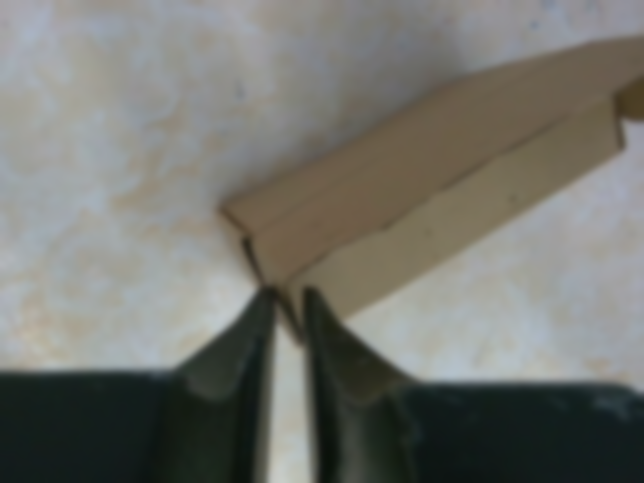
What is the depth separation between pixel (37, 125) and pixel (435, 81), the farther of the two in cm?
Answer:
About 6.3 cm
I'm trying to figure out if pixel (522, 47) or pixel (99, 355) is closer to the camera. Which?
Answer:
Pixel (99, 355)
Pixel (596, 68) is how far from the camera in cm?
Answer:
About 18.4 cm
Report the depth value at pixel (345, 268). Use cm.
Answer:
About 17.0 cm
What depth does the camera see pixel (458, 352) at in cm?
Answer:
About 31.8 cm
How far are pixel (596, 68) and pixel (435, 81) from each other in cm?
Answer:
About 10.5 cm
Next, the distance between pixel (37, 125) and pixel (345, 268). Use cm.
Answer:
About 17.6 cm
